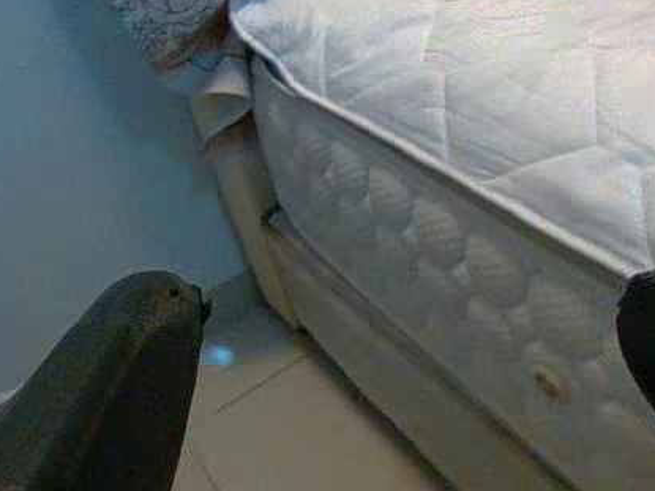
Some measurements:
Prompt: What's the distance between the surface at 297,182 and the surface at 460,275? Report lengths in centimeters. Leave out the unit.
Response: 29.0

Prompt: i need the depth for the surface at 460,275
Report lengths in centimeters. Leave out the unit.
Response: 50.3

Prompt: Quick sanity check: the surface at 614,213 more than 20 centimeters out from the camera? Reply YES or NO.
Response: YES.

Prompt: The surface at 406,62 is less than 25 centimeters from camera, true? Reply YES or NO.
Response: NO.

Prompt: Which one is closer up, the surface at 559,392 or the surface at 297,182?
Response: surface at 559,392

